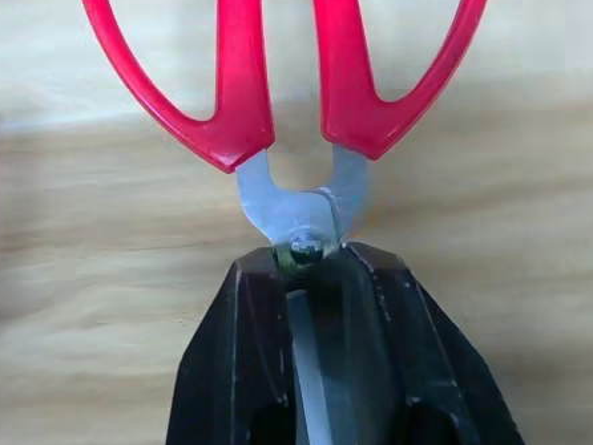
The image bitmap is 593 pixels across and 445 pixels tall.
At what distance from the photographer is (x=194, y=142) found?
9.9cm

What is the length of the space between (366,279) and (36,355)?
11.1 cm

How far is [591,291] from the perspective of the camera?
0.509 ft

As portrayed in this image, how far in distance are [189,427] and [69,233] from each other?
0.119m

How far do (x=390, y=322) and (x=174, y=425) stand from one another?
0.104 ft

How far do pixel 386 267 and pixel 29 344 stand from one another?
115 mm

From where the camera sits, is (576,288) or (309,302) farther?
(576,288)

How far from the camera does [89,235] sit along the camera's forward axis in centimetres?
16.2

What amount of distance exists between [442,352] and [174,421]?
3.6 cm

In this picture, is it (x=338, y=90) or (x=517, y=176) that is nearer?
(x=338, y=90)

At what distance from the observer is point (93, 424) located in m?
0.140

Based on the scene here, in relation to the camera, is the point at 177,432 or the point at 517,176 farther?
the point at 517,176

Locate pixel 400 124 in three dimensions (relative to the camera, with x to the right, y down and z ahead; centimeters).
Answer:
(1.9, -1.8, 9.8)

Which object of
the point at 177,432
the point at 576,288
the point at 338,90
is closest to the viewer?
the point at 177,432

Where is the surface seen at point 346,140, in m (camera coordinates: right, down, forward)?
(0.009, -0.015, 0.097)

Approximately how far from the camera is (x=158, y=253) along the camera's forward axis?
159 mm

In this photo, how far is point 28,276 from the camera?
15.7cm

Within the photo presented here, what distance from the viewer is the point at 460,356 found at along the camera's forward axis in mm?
71

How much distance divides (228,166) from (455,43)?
0.049 meters

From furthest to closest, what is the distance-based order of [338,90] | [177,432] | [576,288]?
[576,288] → [338,90] → [177,432]

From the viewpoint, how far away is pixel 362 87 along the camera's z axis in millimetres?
97

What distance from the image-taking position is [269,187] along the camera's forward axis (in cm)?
9.9

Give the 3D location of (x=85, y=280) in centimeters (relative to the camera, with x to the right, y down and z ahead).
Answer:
(-6.4, 1.8, 15.6)
